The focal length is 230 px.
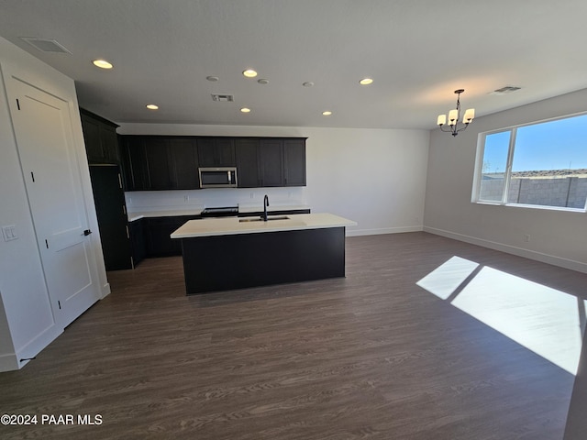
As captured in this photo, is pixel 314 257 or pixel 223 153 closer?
pixel 314 257

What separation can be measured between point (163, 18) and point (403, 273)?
4.06m

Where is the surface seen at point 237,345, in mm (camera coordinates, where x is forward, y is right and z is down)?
(2117, -519, 1152)

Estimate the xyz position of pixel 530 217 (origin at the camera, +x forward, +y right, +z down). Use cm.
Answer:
(412, 425, -4)

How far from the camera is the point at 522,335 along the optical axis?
2.14m

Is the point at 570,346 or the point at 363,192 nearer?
the point at 570,346

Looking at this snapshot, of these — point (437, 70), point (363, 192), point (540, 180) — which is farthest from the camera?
point (363, 192)

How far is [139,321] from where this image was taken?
2518 mm

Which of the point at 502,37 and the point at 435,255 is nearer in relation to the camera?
the point at 502,37

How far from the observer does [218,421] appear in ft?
4.71

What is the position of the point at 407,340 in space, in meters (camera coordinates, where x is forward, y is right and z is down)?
(2.14, 1.06, 1.12)

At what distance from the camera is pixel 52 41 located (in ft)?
6.42

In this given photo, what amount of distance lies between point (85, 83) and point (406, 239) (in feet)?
20.8

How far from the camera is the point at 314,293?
9.95 feet

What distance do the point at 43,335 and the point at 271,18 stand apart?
11.3 feet

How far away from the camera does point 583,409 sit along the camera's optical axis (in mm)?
751

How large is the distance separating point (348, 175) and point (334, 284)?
3.38m

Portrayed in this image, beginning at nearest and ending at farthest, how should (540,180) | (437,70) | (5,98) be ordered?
(5,98) < (437,70) < (540,180)

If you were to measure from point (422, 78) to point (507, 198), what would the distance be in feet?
11.2

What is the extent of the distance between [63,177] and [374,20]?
11.1 ft

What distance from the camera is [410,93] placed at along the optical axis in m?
3.34

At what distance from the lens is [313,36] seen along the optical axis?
198 cm

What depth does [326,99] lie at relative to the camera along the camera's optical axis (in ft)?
11.7
